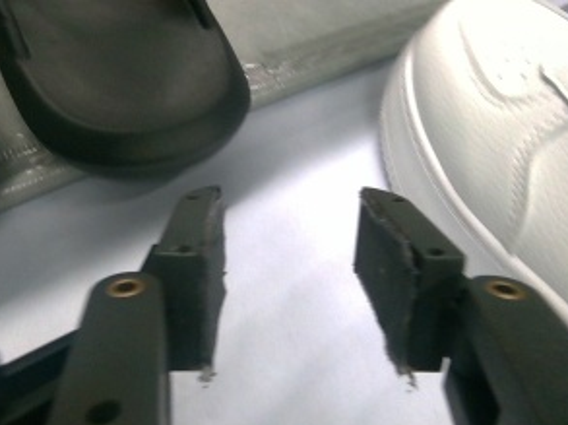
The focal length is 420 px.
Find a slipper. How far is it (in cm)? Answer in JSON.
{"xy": [123, 70], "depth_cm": 16.0}
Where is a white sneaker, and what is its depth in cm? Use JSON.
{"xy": [528, 113], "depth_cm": 13.5}
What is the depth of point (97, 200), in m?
0.168
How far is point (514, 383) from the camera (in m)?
0.056
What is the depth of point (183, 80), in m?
0.159
